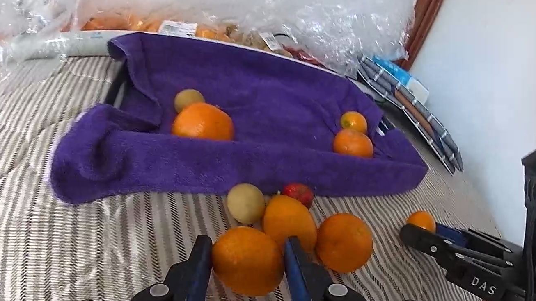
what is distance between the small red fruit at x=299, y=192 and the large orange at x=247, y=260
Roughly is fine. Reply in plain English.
Around 80 millimeters.
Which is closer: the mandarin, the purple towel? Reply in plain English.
The mandarin is the nearer one.
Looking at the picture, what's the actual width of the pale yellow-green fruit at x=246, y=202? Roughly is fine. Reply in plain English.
I'd estimate 25 millimeters.
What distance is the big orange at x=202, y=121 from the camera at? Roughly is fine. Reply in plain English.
The depth is 155 millimeters.
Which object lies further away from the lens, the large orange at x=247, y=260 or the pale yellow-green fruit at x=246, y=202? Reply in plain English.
The pale yellow-green fruit is the farther one.
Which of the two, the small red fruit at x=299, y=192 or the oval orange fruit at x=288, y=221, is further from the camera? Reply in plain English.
I'd go with the small red fruit.
